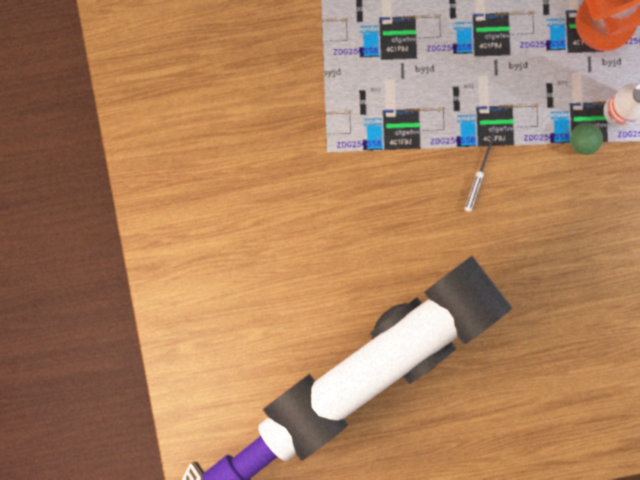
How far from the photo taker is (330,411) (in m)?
2.912

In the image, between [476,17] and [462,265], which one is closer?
[462,265]

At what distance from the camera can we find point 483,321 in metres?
2.832

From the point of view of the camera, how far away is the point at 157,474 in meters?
3.888

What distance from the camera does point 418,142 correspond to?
3.156 meters

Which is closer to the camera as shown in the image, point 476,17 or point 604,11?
point 604,11

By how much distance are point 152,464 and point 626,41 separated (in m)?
1.447

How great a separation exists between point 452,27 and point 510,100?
16.6cm

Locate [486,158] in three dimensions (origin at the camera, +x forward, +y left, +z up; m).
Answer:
(3.145, -0.294, 0.144)

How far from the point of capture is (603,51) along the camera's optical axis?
3161 millimetres

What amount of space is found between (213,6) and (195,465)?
0.814m

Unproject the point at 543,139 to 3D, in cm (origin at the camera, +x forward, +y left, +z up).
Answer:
(315.4, -39.5, 17.8)

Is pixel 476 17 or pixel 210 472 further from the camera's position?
pixel 476 17

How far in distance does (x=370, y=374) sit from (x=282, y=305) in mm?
311

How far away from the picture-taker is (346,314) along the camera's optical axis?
3.141 m

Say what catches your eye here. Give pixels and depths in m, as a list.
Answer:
- screwdriver (477,181): 3.138 m

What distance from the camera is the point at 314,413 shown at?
2.911 meters

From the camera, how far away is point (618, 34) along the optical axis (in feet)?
10.260
